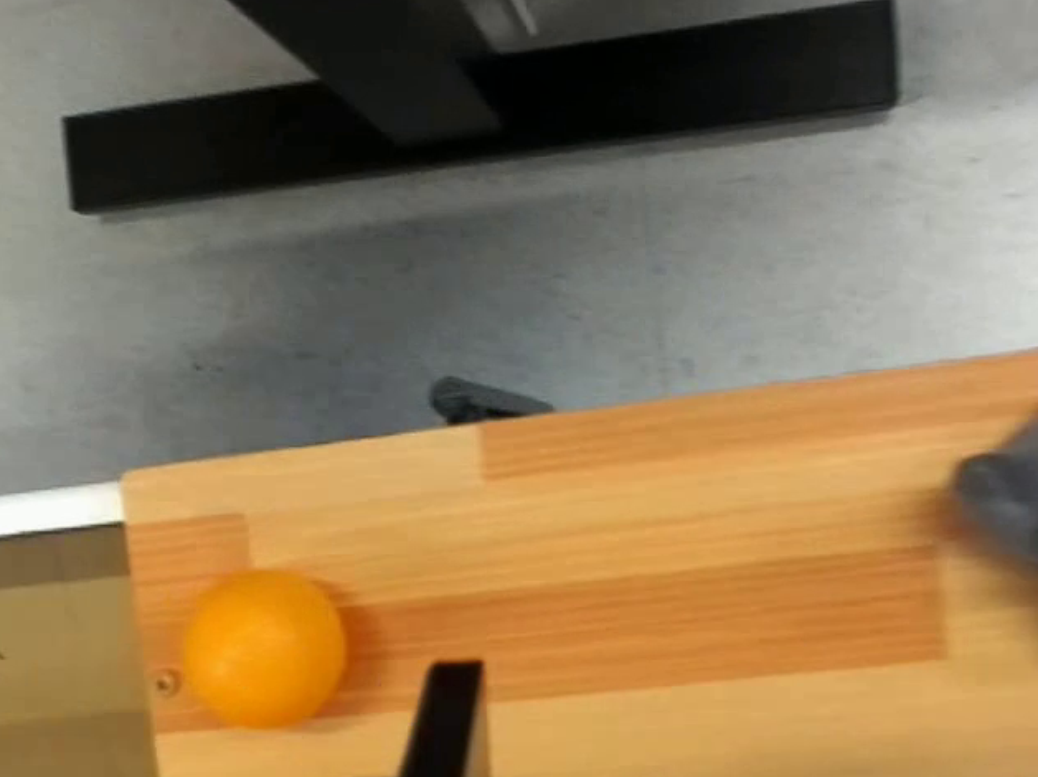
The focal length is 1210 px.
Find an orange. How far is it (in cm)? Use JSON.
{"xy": [263, 663], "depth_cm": 32.2}
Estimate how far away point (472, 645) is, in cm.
33.5
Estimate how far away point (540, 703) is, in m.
0.335
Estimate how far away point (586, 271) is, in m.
0.857
